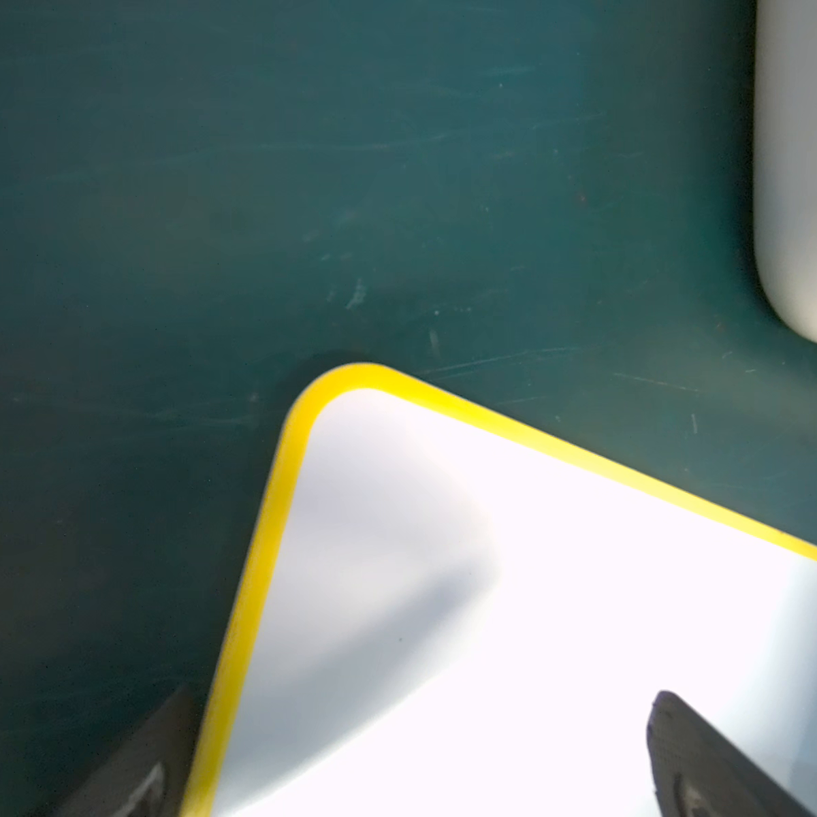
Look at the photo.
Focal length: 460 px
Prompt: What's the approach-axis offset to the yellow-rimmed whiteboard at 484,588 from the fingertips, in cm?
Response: Approx. 3.0cm.

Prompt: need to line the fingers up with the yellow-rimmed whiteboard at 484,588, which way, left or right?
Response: Right, I think.

